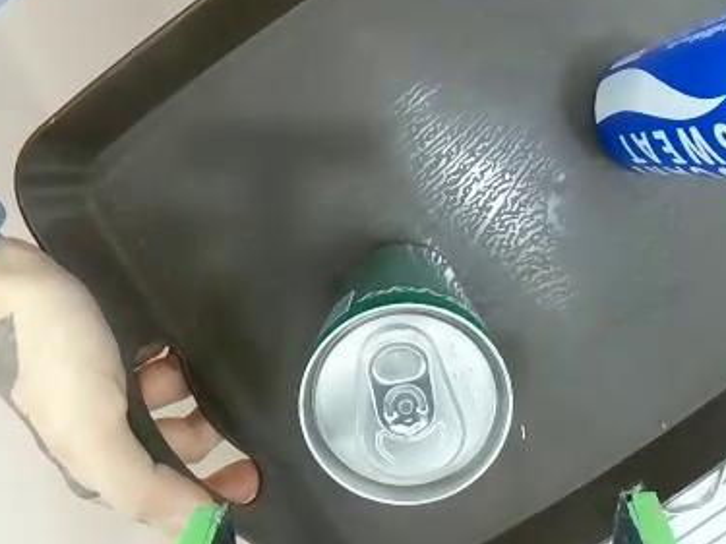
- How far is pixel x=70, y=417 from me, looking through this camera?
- 21 cm
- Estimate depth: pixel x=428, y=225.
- 30 cm
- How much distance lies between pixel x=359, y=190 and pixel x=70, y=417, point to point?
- 15 cm
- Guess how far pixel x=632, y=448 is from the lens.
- 32 cm
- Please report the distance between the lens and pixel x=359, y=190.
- 30 cm
